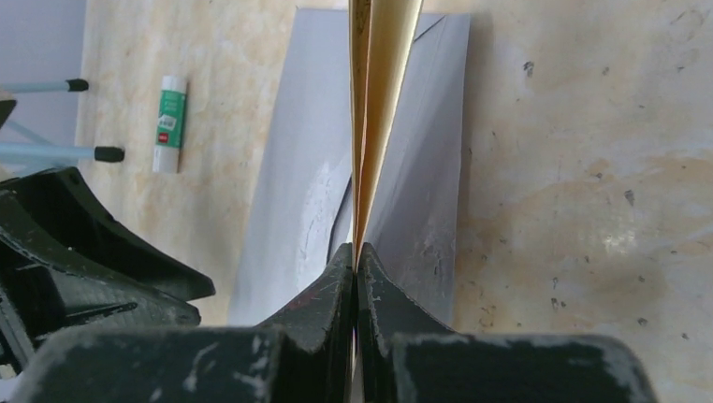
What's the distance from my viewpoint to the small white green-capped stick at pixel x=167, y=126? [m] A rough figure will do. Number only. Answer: 0.34
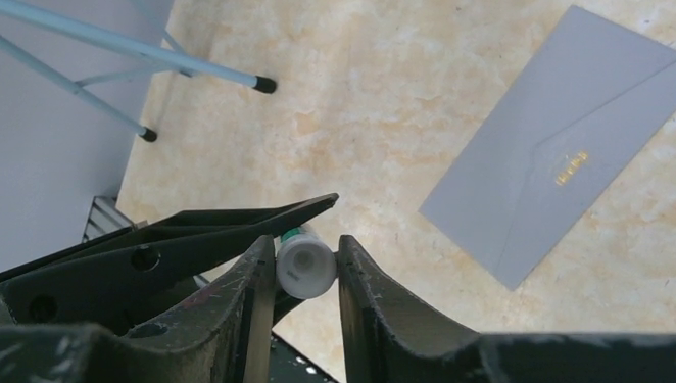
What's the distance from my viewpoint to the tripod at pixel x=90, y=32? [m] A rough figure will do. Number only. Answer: 0.41
